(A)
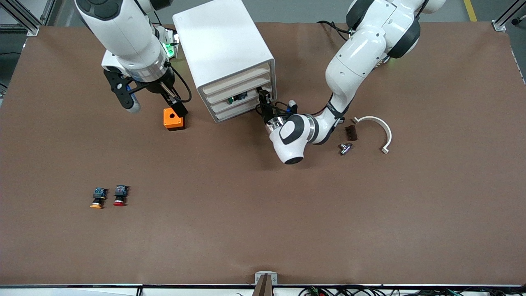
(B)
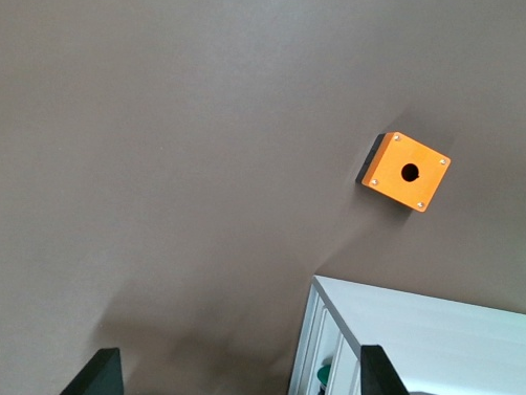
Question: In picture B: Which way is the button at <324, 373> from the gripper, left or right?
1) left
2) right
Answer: 2

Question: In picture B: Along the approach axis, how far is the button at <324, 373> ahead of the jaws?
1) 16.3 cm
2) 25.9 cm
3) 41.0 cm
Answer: 2

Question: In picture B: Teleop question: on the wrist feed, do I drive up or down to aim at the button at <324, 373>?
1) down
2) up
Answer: 1

